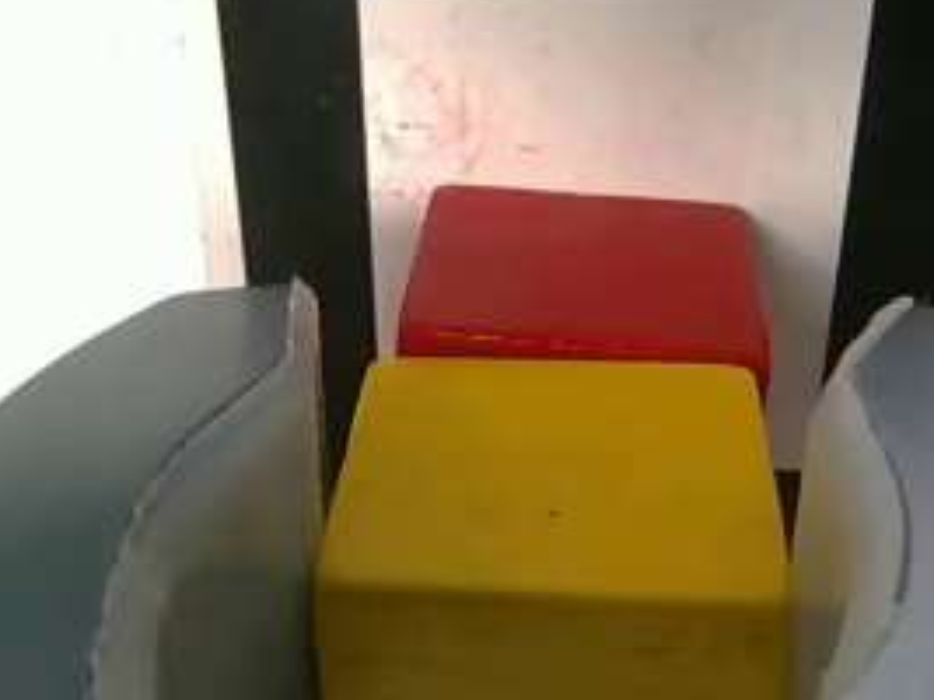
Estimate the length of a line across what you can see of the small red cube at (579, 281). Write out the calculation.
Real size: about 4.0 cm
Opposite edges: (413, 262), (761, 303)
Apparent size = sqrt((761 - 413)^2 + (303 - 262)^2) = 350 px
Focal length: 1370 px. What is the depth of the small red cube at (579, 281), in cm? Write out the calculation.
Distance from the camera = focal length * real size / apparent size = 1370 * 4.0 / 350 = 15.7 cm
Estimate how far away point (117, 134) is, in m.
0.184
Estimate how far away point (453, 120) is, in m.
0.176
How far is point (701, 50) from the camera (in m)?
0.166
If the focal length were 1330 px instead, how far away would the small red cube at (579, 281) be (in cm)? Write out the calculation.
Distance from the camera = focal length * real size / apparent size = 1330 * 4.0 / 350 = 15.2 cm
